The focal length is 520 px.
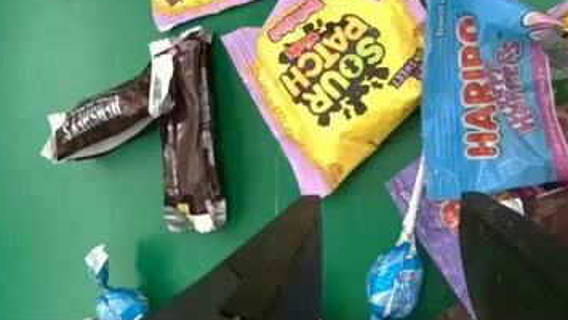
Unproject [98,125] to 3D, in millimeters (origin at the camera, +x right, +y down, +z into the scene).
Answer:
(-80, -15, 236)

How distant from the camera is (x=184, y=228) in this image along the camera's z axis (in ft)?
0.752

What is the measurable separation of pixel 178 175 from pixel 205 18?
0.248 feet

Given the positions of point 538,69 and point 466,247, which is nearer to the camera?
point 466,247

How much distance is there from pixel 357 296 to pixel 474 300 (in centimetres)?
10.8

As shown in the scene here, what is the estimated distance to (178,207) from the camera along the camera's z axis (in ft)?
0.731

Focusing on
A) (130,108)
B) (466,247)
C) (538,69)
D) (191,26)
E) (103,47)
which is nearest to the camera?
(466,247)

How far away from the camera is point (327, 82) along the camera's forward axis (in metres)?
0.193

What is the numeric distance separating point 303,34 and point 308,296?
13.5cm

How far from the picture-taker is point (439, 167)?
0.575 feet

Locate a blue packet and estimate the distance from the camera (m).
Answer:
(500, 90), 0.163 m

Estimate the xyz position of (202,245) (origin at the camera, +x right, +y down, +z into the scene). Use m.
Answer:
(-0.034, 0.036, 0.231)

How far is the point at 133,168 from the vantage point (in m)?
0.251

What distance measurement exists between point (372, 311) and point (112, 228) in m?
0.131

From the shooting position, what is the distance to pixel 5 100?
0.293 m

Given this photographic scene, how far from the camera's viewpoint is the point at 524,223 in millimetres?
86

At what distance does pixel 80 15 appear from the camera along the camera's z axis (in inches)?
10.93

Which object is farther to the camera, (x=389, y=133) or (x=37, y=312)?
(x=37, y=312)
